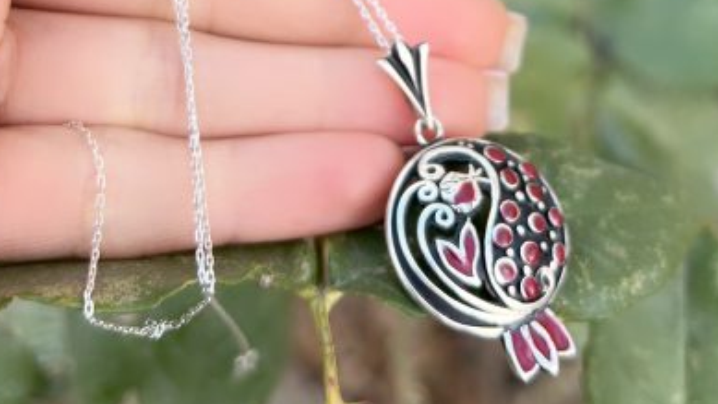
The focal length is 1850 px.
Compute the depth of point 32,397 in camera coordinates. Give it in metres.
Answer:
0.231 m, roughly.
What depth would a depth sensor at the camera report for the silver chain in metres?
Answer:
It's 0.223 m away.
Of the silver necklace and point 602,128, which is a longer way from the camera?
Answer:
The farther one is point 602,128.
